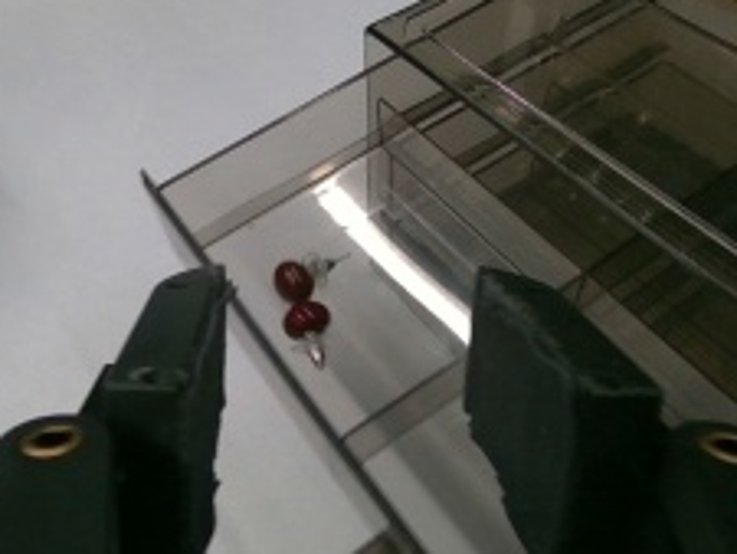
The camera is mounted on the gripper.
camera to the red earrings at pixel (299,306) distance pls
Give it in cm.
Looks like 25 centimeters.

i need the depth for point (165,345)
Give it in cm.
Depth: 8 centimeters.

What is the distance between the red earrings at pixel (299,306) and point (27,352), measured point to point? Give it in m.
Straight line: 0.10 meters.

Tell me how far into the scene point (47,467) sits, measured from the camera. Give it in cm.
The depth is 6 centimeters.

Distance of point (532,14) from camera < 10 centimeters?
No

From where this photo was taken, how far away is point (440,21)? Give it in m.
The depth is 0.19 meters.

